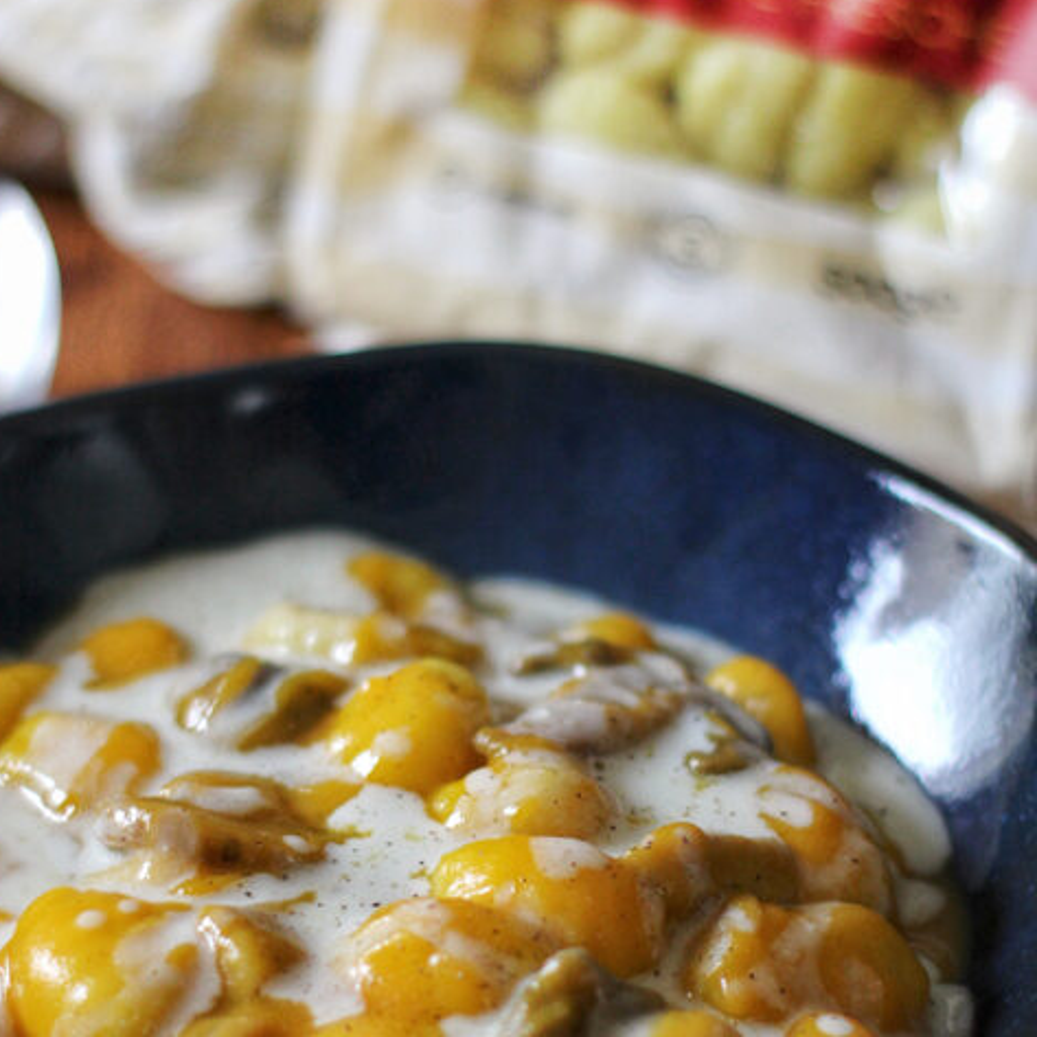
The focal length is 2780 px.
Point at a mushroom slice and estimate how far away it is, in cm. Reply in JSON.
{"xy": [211, 829], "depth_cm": 33.0}
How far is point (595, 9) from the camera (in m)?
0.442
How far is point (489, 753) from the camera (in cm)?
34.4
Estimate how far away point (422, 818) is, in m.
0.339
